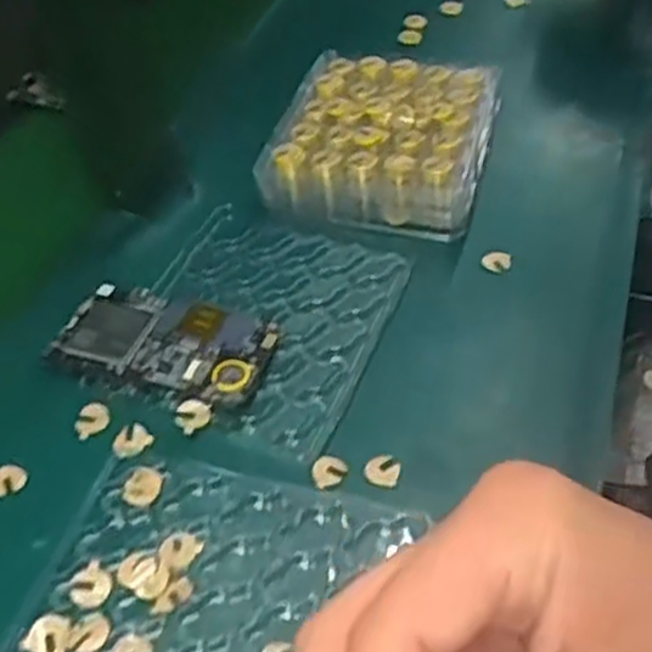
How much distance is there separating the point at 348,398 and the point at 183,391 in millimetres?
91

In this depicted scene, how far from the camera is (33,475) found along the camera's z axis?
47.3 centimetres

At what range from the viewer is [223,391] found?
1.602 ft

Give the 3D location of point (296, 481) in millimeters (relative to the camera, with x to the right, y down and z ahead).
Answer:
(-15, 79, 459)

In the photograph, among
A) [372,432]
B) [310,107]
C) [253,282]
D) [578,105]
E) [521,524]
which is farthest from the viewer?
[578,105]

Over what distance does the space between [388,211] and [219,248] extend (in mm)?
114

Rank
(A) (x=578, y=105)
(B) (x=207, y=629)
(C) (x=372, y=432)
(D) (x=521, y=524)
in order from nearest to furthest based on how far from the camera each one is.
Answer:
(D) (x=521, y=524) < (B) (x=207, y=629) < (C) (x=372, y=432) < (A) (x=578, y=105)

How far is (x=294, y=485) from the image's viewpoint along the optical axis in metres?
0.453

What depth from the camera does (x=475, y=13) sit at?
0.798 m

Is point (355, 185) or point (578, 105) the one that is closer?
point (355, 185)

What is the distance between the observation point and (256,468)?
46.3 cm

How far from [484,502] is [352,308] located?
0.323 metres

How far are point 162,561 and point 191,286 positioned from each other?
0.182 meters

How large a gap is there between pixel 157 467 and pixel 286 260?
0.542ft

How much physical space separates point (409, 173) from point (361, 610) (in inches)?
15.35

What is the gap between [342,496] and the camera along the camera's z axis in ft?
1.471

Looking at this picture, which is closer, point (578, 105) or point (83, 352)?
point (83, 352)

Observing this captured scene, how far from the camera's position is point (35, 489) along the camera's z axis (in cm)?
46.7

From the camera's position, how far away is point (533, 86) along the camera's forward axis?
29.24 inches

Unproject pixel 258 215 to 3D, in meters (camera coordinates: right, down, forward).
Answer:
(-0.045, -0.074, 0.588)

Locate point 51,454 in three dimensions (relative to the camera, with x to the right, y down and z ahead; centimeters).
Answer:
(-14.5, 6.7, 48.1)

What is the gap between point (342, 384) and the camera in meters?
0.494

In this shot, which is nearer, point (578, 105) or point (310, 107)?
point (310, 107)
